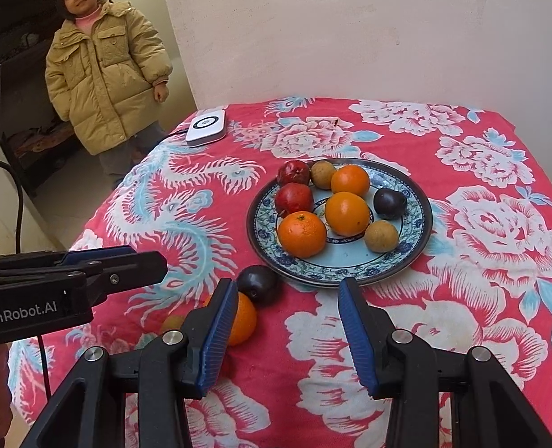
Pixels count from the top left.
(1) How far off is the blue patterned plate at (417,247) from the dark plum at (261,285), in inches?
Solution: Just about 4.3 inches.
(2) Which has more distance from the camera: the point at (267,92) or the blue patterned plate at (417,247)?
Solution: The point at (267,92) is deeper.
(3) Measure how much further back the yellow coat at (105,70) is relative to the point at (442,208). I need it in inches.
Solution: Roughly 17.6 inches.
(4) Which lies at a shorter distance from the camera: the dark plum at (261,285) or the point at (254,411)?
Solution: It's the point at (254,411).
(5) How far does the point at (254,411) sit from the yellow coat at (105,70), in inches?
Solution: ~37.7 inches
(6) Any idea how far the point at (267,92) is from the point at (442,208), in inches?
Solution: ~13.8 inches
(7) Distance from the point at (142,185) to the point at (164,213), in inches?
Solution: Estimated: 3.4 inches.
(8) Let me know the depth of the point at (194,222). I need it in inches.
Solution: Around 10.2 inches.
